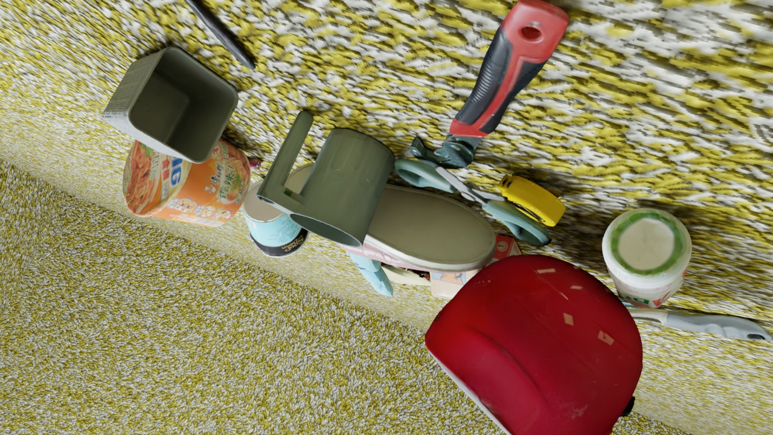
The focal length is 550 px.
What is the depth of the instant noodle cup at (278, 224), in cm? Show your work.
Edge pixels: (247, 190), (300, 247)
Actual size across the view ≈ 13.1 cm
Size in pixels = sqrt((300 - 247)^2 + (247 - 190)^2) = 78 px
Distance = focal length * actual size / size in pixels = 550 * 13.1 / 78 = 92.4 cm
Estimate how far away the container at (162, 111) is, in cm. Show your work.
Edge pixels: (124, 75), (222, 132)
Actual size across the view ≈ 12.1 cm
Size in pixels = sqrt((222 - 124)^2 + (132 - 75)^2) = 113 px
Distance = focal length * actual size / size in pixels = 550 * 12.1 / 113 = 58.9 cm
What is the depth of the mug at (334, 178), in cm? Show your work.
Edge pixels: (275, 158), (379, 199)
Actual size across the view ≈ 11.7 cm
Size in pixels = sqrt((379 - 275)^2 + (199 - 158)^2) = 112 px
Distance = focal length * actual size / size in pixels = 550 * 11.7 / 112 = 57.5 cm
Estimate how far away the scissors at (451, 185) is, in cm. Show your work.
Edge pixels: (395, 160), (551, 238)
Actual size across the view ≈ 17.5 cm
Size in pixels = sqrt((551 - 395)^2 + (238 - 160)^2) = 174 px
Distance = focal length * actual size / size in pixels = 550 * 17.5 / 174 = 55.3 cm
